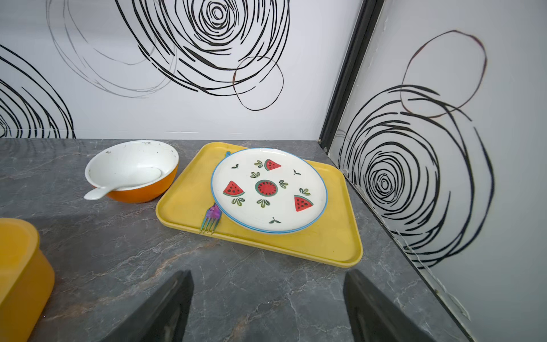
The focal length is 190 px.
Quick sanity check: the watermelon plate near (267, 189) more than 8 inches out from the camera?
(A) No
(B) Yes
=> (B)
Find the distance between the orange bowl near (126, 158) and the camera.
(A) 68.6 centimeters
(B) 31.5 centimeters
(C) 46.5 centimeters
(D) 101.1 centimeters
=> (B)
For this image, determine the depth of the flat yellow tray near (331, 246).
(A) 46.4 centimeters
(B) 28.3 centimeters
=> (B)
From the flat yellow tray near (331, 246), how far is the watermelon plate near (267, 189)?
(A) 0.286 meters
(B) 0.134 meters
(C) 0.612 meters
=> (B)
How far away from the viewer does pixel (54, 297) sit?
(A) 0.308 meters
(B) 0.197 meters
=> (B)
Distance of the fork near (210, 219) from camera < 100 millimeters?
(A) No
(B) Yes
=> (A)
